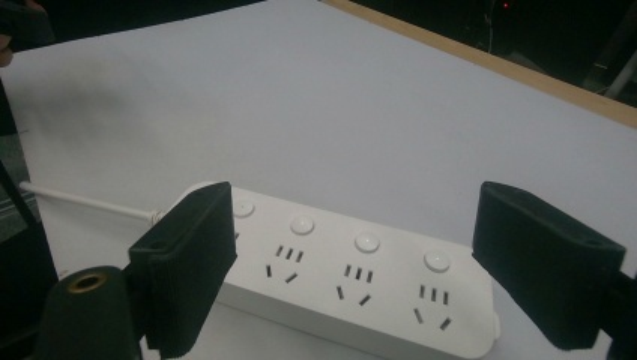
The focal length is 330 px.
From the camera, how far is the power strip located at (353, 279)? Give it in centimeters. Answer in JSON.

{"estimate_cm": 18.2}

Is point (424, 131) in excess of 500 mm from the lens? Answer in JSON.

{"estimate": false}

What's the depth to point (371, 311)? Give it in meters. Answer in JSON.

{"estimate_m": 0.170}

